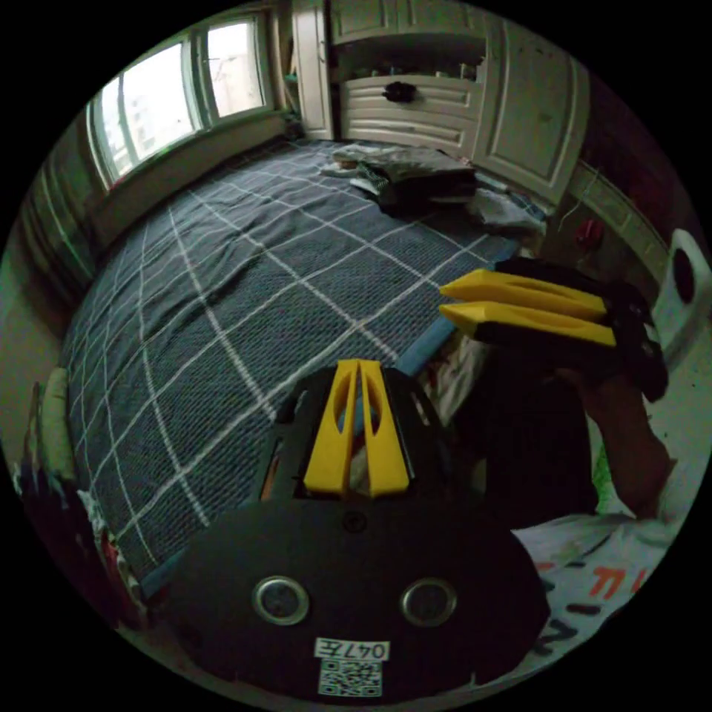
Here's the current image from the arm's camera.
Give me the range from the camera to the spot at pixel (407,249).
Around 43.9 centimetres.
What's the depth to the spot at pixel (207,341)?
Around 33.2 centimetres.
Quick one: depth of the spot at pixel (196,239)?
Around 51.8 centimetres.
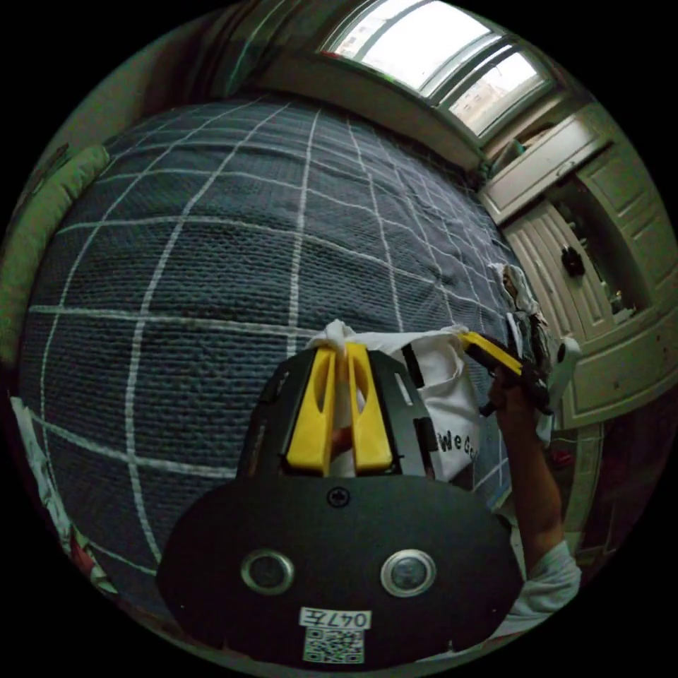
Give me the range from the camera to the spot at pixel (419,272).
Around 42.0 centimetres.
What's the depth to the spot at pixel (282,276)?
Around 25.5 centimetres.
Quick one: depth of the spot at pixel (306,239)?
Around 29.1 centimetres.
